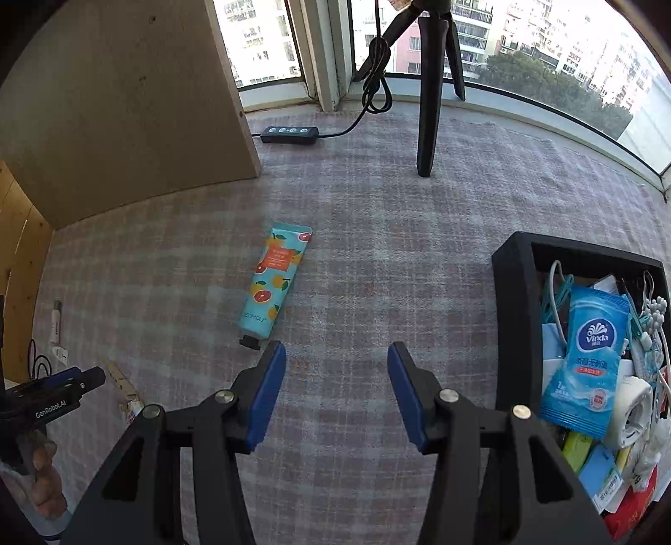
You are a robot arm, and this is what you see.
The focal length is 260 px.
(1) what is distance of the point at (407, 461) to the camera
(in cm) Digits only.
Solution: 15.6
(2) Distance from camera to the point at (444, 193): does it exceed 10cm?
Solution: Yes
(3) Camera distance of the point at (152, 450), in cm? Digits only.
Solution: 4.6
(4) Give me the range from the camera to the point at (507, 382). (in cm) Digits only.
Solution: 15.4
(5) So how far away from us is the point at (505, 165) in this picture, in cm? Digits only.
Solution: 23.8
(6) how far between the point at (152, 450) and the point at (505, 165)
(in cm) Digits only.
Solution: 36.0
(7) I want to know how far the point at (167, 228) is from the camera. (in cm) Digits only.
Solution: 25.6
